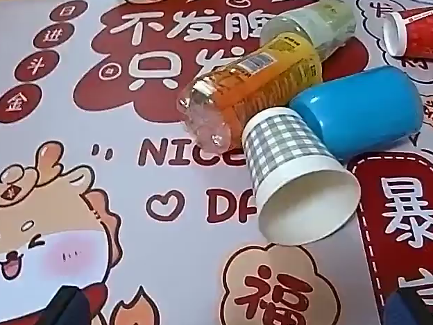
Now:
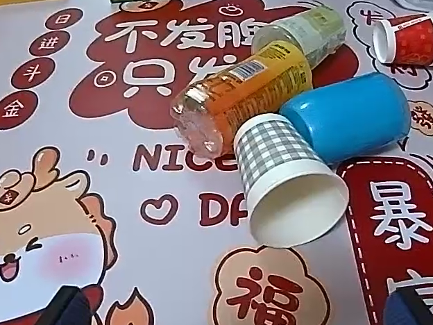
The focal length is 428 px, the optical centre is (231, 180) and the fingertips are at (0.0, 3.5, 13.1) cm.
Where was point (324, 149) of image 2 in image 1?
[335, 144]
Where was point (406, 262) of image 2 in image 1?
[418, 260]
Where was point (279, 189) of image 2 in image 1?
[289, 185]
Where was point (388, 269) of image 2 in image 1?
[399, 268]
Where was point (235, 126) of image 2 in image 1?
[244, 120]
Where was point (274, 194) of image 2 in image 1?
[284, 190]
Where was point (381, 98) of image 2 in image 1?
[392, 92]
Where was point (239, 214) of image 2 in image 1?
[247, 211]
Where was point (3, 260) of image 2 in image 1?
[5, 257]
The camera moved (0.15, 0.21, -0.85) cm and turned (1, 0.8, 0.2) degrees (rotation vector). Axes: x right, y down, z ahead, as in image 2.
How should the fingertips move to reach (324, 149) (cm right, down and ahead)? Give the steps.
Match in image 1: (335, 144)
Lens distortion: small
With the camera's turn undone = (335, 144) rotated by (-1, -0.8, -0.2) degrees = (328, 151)
Disparity in x = 328 - 324 = 4 px, too small to triangulate
Estimated depth ≈ 33.3 cm
Right of the camera = (x - centre x) × depth / focal length = (324 - 231) × 33.3 / 428 = 7.2 cm
Down from the camera = (y - centre y) × depth / focal length = (149 - 180) × 33.3 / 428 = -2.4 cm
From the fingertips = (right, down, depth) - fingertips = (7.2, -2.4, 33.3) - (0.0, 3.5, 13.1) = (7.2, -5.9, 20.2) cm
Between the fingers? no
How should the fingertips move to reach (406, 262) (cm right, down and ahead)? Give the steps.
Match in image 1: (418, 260)
Lens distortion: too large to triangulate
Estimated depth ≈ 30.6 cm
Right of the camera ≈ 13.5 cm
Down from the camera ≈ 6.3 cm
From the fingertips = (right, down, depth) - fingertips = (13.5, 6.3, 30.6) - (0.0, 3.5, 13.1) = (13.5, 2.8, 17.5) cm
Between the fingers? no
